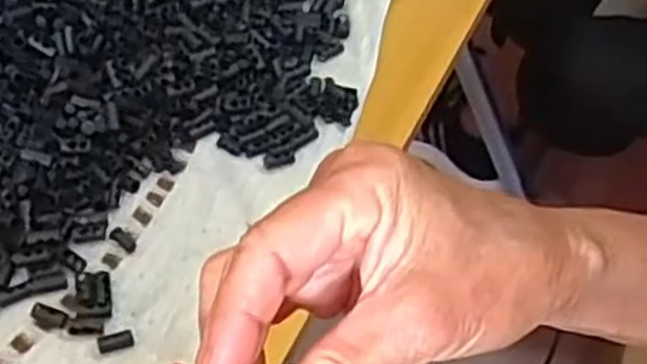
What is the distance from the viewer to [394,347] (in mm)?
270

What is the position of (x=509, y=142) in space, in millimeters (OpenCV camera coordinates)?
(226, -46, 1098)

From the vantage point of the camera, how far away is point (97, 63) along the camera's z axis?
554 mm

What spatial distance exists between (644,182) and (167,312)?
0.773 m

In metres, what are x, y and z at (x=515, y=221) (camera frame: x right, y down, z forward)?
(0.062, 0.013, 0.290)

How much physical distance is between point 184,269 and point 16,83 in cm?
17.3

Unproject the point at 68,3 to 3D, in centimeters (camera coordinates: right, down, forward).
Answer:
(-16.6, -11.6, 56.6)

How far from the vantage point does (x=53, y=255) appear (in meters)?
0.460

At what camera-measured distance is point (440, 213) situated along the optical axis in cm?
27.7

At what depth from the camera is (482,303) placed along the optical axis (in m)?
0.276

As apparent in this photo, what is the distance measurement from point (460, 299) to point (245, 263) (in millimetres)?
67

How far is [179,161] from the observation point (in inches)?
20.61

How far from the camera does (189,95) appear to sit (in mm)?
540

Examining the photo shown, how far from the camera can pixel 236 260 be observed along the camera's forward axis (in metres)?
0.269

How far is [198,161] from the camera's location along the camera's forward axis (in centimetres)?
52.3

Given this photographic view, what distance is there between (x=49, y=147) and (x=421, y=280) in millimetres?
296

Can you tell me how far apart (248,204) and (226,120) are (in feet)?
0.215
